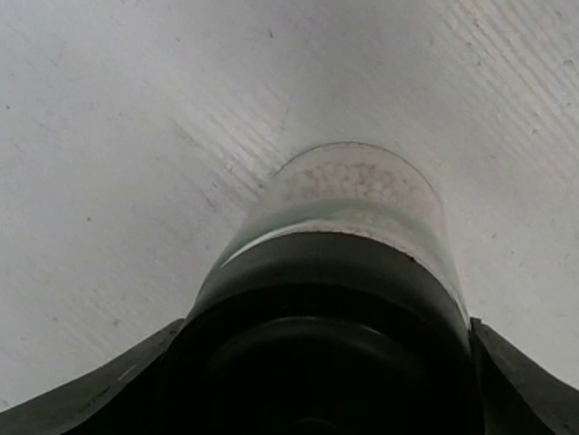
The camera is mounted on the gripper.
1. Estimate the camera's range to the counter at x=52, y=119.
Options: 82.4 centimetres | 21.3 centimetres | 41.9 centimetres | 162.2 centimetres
21.3 centimetres
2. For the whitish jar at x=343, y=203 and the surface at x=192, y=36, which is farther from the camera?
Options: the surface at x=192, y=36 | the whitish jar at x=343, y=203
the surface at x=192, y=36
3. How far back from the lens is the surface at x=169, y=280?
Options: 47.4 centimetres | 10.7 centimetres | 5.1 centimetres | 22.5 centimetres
22.5 centimetres
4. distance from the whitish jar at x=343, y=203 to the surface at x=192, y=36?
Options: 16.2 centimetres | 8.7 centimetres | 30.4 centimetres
8.7 centimetres
